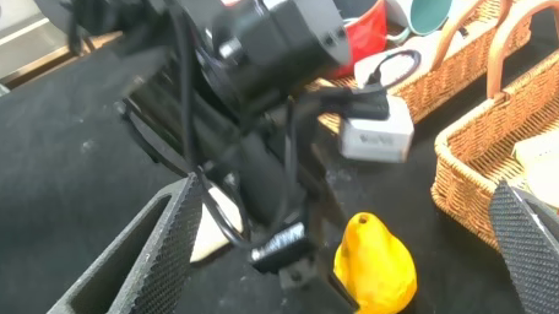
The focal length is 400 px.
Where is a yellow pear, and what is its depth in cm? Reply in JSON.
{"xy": [374, 269], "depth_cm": 30.0}
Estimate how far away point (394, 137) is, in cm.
23.9
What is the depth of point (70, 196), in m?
0.492
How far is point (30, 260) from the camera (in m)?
0.438
